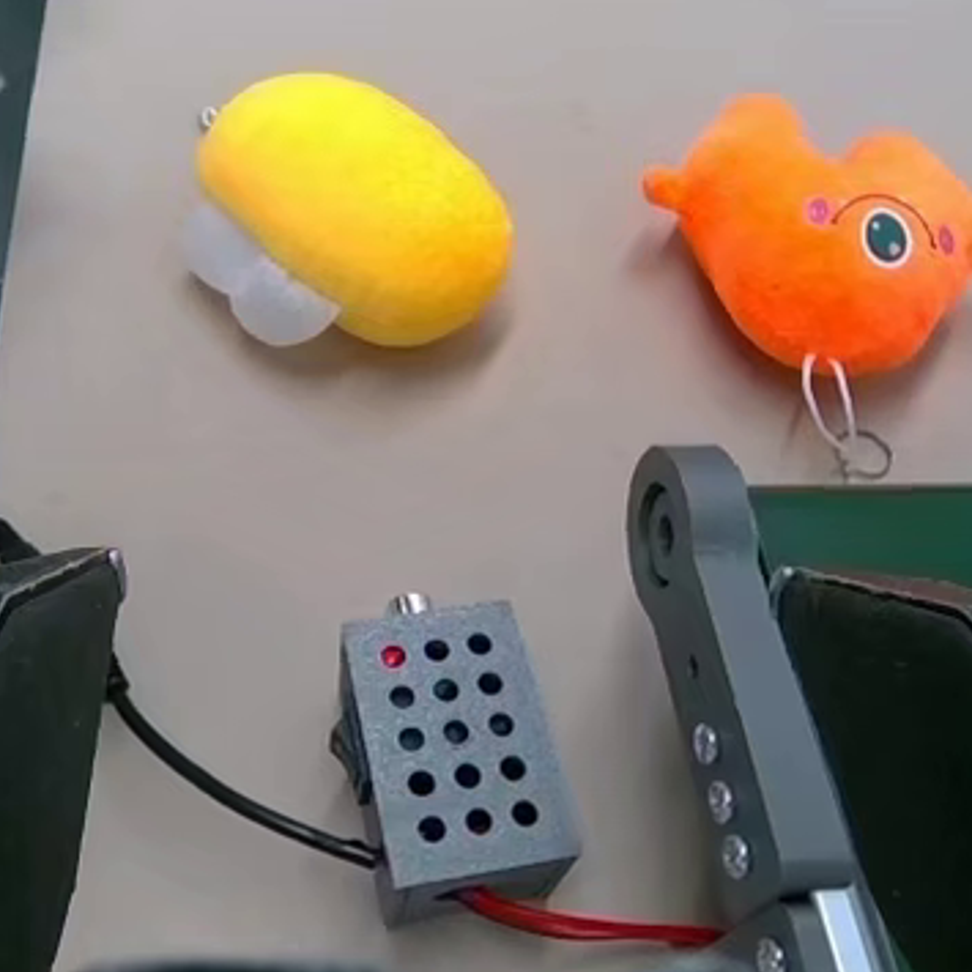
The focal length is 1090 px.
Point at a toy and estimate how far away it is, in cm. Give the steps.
Location: (343, 203)
Edge pixels: (202, 207), (508, 214)
Apparent size = sqrt((508 - 202)^2 + (214 - 207)^2) = 306 px
Real size ≈ 8.7 cm
Depth = focal length * real size / apparent size = 1090 * 8.7 / 306 = 31.0 cm
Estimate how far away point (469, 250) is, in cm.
29.3
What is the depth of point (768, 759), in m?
0.188
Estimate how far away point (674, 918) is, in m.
0.235
